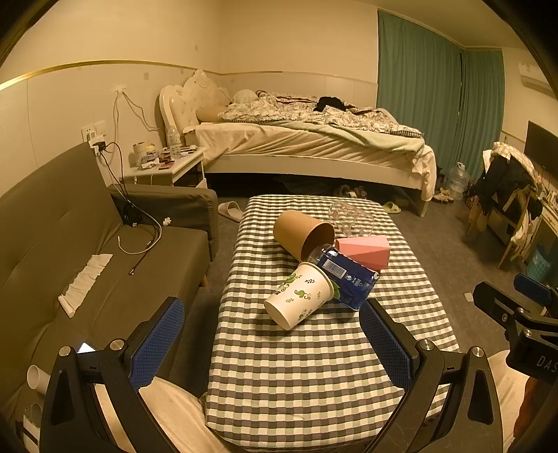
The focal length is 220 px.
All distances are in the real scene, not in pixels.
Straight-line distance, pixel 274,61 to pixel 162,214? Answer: Approx. 249.2 cm
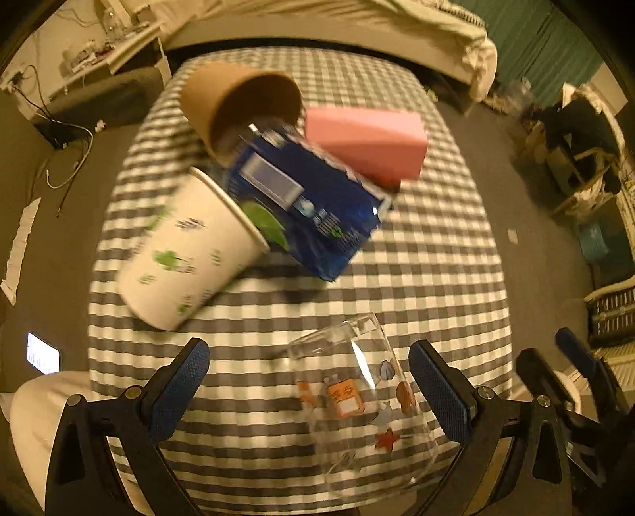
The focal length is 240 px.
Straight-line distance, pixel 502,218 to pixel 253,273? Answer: Approx. 124.5 cm
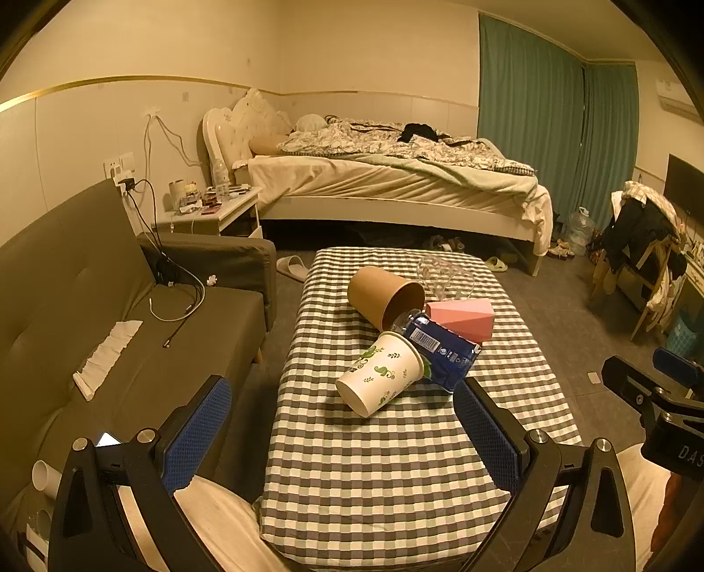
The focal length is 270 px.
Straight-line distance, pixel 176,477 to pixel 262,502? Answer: Approx. 20.3 cm
